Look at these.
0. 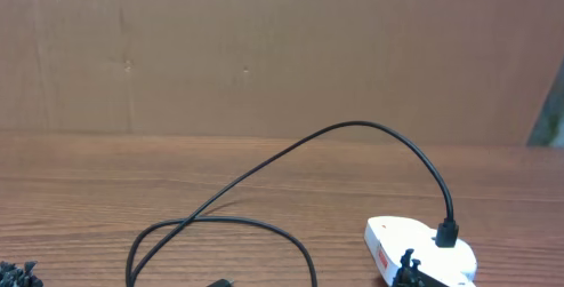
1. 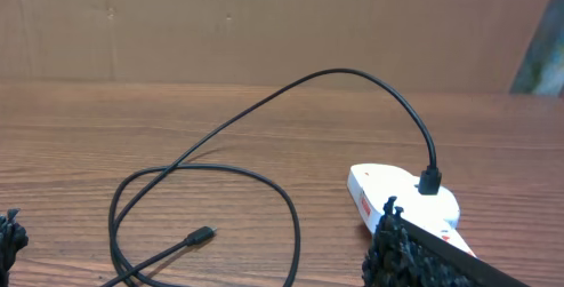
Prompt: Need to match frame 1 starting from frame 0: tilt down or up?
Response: Down

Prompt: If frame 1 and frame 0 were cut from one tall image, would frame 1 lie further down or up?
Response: Down

